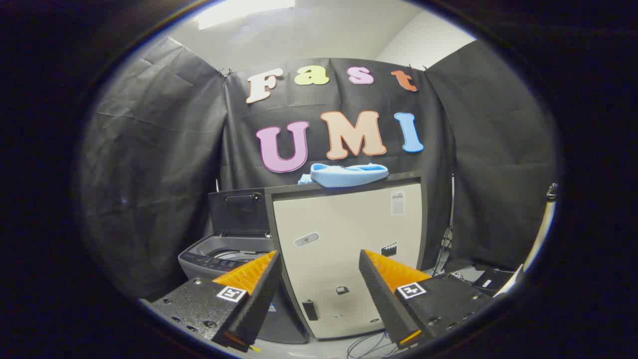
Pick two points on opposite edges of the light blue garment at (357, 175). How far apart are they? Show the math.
Real size ≈ 16.2 cm
Opposite edges: (310, 175), (387, 175)
Size in the image = 387 - 310 = 77 px
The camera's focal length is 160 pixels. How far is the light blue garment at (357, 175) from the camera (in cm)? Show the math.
Distance = focal length · real size / size in the image = 160 · 16.2 / 77 = 33.7 cm
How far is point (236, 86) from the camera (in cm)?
82.0
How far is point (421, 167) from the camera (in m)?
0.813
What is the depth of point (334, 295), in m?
0.332
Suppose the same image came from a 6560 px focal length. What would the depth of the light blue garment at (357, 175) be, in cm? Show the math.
Distance = focal length · real size / size in the image = 6560 · 16.2 / 77 = 1380.2 cm
